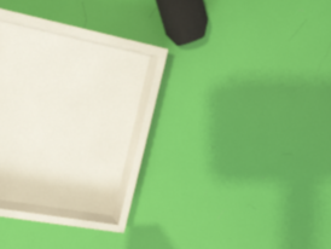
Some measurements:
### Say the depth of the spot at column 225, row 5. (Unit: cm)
It's roughly 21.7 cm from the lens.

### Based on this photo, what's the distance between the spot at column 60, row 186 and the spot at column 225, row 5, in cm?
Just about 11.0 cm.

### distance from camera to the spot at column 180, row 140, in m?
Its depth is about 0.221 m.

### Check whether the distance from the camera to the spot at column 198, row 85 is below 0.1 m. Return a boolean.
false

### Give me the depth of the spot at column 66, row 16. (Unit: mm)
That's 195 mm.

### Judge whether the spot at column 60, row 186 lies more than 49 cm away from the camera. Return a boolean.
false

